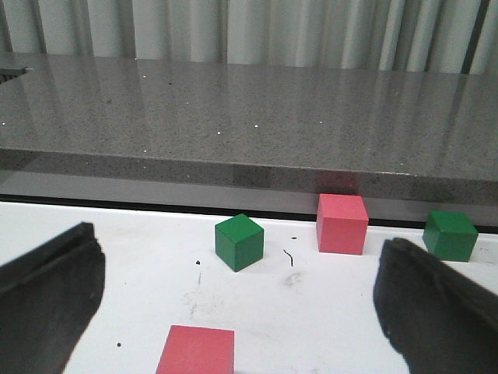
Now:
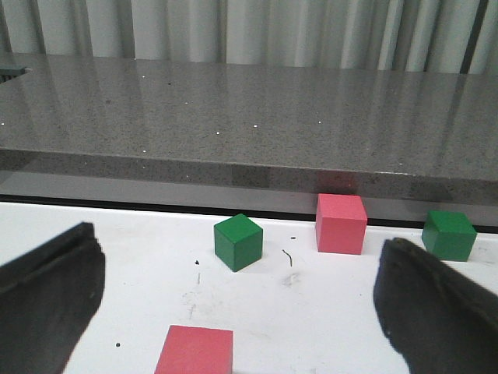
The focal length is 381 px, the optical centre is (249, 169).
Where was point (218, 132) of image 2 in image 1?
[219, 131]
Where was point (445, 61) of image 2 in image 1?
[446, 62]
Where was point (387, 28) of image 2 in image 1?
[387, 28]
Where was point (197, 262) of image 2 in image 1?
[198, 263]
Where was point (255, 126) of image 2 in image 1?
[256, 126]
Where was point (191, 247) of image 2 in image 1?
[191, 247]
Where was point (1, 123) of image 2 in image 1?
[2, 123]
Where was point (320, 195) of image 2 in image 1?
[321, 196]
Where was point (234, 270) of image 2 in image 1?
[235, 270]
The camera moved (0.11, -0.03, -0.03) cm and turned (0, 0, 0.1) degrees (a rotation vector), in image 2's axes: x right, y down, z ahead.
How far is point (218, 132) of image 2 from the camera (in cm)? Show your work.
Same point in image 1: (219, 131)
Lens distortion: small
With the camera's turn undone = (219, 131) rotated by (0, 0, -0.1) degrees = (219, 131)
Parallax in x = 219 − 218 = 1 px, too small to triangulate
Estimated depth ≈ 67.3 cm
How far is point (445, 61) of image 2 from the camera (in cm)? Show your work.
Same point in image 1: (446, 62)
Lens distortion: small
With the camera's turn undone = (446, 62) rotated by (0, 0, -0.1) degrees = (446, 62)
Parallax in x = 446 − 445 = 1 px, too small to triangulate
Estimated depth ≈ 107.9 cm
